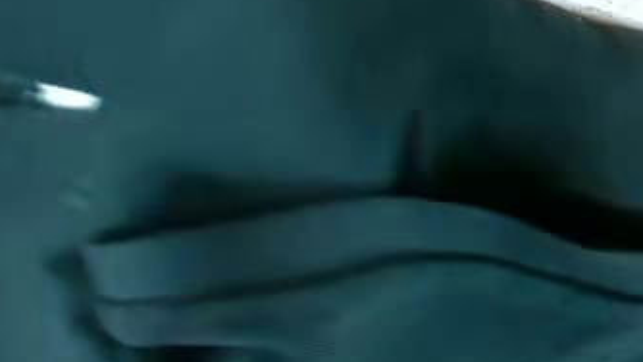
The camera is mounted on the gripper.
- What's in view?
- A dark teal fabric-like item with a band, a small bright white-tipped thing, and a white patch in the corner.
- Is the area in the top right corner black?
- No, the area in the top right corner is white.
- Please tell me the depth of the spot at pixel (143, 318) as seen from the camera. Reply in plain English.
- The camera is 183 mm from the spot at pixel (143, 318).
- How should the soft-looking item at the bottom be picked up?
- Gently pinch its raised edge.
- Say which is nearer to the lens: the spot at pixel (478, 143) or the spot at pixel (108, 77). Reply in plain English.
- The spot at pixel (108, 77), it seems.
